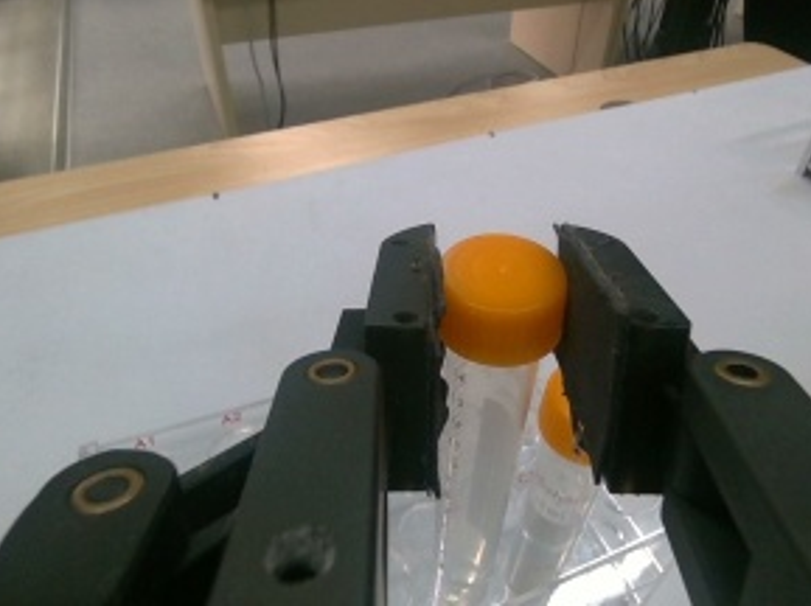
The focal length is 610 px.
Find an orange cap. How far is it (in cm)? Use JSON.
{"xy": [503, 273], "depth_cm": 9.8}
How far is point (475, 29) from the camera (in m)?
2.406
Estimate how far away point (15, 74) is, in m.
2.049
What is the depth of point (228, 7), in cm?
138.2
